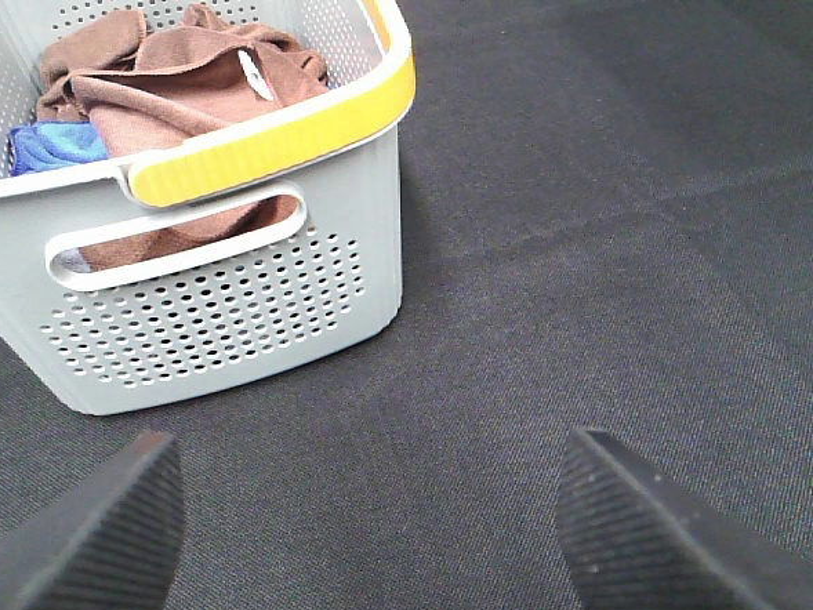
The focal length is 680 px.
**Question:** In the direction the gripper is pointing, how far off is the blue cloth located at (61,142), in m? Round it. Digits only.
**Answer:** 0.39

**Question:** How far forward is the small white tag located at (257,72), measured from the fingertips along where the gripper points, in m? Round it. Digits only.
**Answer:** 0.44

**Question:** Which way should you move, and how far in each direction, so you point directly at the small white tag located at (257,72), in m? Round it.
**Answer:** left: 0.08, up: 0.05

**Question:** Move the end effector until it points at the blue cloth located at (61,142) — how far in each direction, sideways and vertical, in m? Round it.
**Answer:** left: 0.21, up: 0.00

